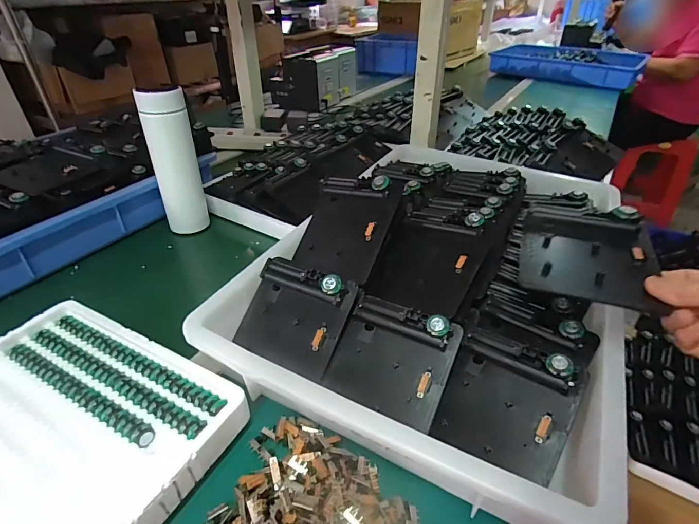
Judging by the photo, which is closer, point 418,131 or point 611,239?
point 611,239

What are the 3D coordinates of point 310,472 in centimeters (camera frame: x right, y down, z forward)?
(-3.1, 17.0, 31.6)

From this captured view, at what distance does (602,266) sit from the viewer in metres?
0.339

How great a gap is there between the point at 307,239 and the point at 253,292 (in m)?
0.096

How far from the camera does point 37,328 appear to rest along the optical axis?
17.37 inches

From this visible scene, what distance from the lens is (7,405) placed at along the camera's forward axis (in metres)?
0.369

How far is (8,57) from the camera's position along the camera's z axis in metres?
1.637

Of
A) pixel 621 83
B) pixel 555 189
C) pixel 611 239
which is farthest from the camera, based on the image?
pixel 621 83

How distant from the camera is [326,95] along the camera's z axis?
1.228 m

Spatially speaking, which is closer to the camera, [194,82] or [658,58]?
[658,58]

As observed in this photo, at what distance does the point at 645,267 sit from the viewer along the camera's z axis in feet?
1.085

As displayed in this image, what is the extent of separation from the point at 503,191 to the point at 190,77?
2.387 m

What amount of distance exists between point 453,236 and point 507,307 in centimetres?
9.6

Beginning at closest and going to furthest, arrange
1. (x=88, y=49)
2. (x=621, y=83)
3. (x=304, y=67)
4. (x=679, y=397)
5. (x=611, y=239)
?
(x=611, y=239) → (x=679, y=397) → (x=304, y=67) → (x=621, y=83) → (x=88, y=49)

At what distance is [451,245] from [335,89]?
1014 mm

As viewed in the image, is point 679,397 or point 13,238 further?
point 679,397

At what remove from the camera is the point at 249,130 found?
0.974 m

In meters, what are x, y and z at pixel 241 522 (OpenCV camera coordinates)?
(-0.079, 0.191, 0.288)

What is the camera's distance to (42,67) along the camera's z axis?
1626 millimetres

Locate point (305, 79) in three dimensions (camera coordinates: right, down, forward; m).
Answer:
(-0.135, -0.556, 1.193)

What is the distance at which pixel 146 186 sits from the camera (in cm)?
62.7

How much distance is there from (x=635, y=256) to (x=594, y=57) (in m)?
1.938

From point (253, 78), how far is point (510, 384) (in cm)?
88.7
